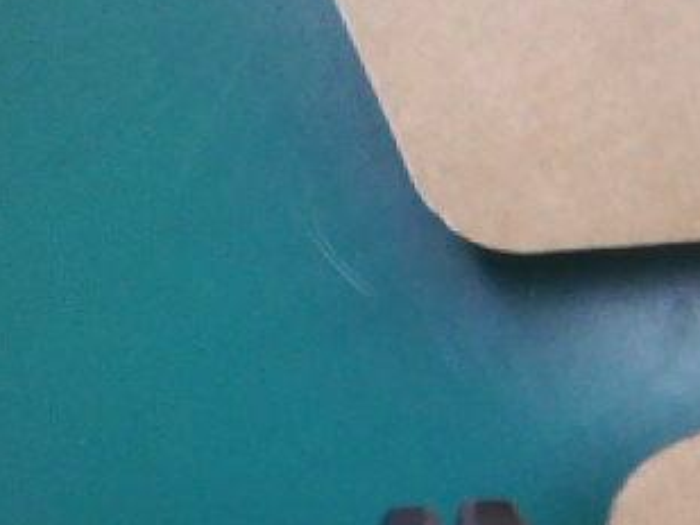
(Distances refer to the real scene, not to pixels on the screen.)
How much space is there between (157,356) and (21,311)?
3.1 centimetres

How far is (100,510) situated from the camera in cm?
22.0

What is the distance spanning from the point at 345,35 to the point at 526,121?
4.4 centimetres

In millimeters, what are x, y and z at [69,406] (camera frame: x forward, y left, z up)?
(225, 55, -28)

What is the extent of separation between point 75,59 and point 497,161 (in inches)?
3.65

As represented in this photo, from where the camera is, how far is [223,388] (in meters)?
0.22

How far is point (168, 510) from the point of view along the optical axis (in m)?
0.22

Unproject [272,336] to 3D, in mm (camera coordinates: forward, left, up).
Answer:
(216, 15, -14)

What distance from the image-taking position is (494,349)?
20.5 cm

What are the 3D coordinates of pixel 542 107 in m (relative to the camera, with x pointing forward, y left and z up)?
(0.198, -0.034, 0.028)

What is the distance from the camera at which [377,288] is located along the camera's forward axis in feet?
0.70

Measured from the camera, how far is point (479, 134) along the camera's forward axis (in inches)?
7.91

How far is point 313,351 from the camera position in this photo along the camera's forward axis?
21.4 centimetres

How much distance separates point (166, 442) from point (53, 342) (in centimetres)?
3.1

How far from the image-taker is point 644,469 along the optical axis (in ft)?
0.61

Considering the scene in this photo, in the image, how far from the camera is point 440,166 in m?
0.20

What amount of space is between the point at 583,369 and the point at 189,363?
76 millimetres

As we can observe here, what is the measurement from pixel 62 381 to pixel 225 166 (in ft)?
0.17
